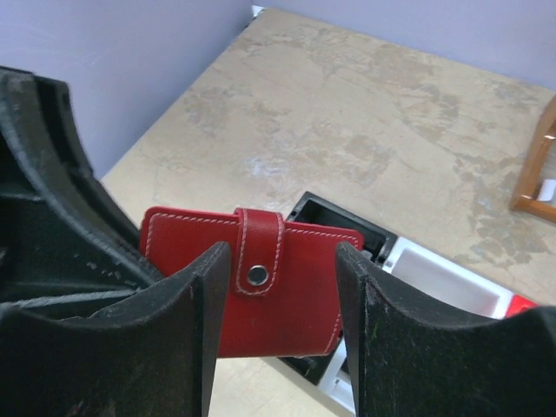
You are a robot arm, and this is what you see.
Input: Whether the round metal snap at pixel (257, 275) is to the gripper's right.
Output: No
